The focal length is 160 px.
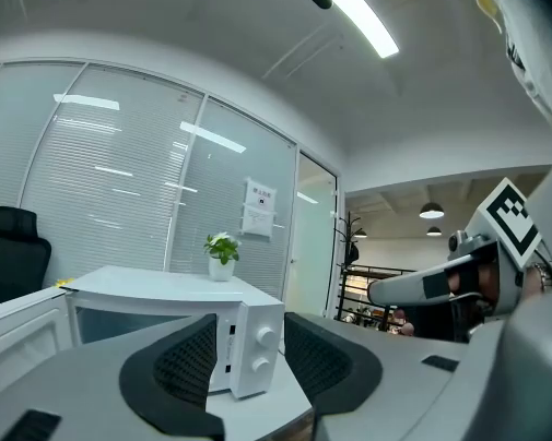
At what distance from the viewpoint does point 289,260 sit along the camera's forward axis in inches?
64.36

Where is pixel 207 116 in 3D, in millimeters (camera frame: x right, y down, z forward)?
(-554, -900, 1206)

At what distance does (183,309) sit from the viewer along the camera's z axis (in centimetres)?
24.8

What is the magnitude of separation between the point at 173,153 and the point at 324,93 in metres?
2.694

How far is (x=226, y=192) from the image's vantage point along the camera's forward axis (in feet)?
4.180

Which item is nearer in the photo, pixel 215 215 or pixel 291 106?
pixel 215 215

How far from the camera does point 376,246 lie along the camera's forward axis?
5396mm

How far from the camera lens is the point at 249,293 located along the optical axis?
0.389 m

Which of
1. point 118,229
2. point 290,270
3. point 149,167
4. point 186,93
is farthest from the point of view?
point 290,270

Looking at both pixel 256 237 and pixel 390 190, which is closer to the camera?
pixel 256 237

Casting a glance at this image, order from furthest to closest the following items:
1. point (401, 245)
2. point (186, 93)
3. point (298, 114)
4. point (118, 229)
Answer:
1. point (401, 245)
2. point (298, 114)
3. point (186, 93)
4. point (118, 229)

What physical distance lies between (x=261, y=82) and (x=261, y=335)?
7.605 feet

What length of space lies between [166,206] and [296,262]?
4.544 feet

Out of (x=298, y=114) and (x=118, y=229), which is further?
(x=298, y=114)

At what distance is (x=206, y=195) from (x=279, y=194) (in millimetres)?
734

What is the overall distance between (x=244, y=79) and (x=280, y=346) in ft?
7.493

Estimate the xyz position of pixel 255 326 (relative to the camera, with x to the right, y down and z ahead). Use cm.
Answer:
(-3.8, 22.0, 29.9)

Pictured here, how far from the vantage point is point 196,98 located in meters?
1.147

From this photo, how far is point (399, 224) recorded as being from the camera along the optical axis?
16.274 ft

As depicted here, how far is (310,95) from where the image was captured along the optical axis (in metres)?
2.277

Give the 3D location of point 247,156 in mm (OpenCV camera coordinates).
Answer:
(-246, -582, 1434)

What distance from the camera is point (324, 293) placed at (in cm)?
209.4

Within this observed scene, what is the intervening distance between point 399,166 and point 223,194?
2226 millimetres
